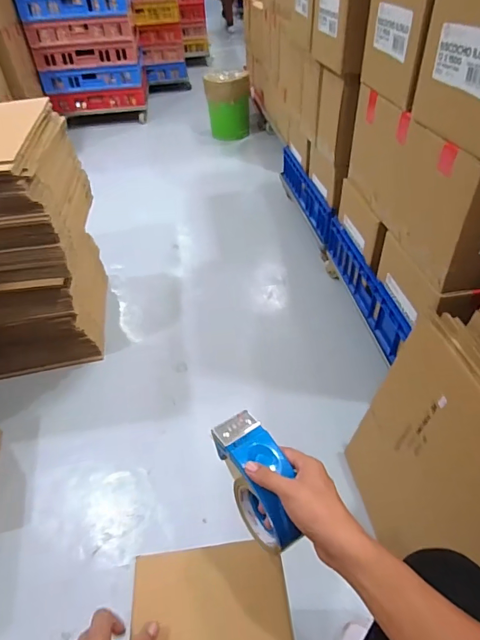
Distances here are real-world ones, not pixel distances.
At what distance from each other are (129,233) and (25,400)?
0.957 meters

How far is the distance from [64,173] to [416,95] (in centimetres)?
92.0

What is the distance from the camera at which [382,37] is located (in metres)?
1.009

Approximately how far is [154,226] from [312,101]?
91.0cm

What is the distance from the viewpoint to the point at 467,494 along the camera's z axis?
2.209 feet

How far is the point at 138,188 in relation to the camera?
7.571 ft

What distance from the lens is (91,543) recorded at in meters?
0.960

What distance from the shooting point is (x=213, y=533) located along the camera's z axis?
3.133 ft

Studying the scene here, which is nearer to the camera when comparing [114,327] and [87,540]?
[87,540]

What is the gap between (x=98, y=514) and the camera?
39.77 inches

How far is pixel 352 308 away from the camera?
135.9 centimetres

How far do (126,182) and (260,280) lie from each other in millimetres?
1150

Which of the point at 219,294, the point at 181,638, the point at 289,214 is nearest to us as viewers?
the point at 181,638

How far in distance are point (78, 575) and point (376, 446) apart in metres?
0.697

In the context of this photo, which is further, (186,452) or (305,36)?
(305,36)

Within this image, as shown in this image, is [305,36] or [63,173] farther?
[305,36]

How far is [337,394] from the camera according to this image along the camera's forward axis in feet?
3.622

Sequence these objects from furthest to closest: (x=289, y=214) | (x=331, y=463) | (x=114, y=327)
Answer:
(x=289, y=214) → (x=114, y=327) → (x=331, y=463)

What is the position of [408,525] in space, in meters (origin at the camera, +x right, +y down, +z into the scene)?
(0.319, 0.388, 0.798)

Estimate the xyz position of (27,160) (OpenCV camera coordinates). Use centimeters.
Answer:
(-50.4, -37.7, 100.1)

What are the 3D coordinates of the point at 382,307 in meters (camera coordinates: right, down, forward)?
(0.393, -0.034, 1.163)

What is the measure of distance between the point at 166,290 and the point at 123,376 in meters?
0.415

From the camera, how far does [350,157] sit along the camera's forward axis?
129.9cm
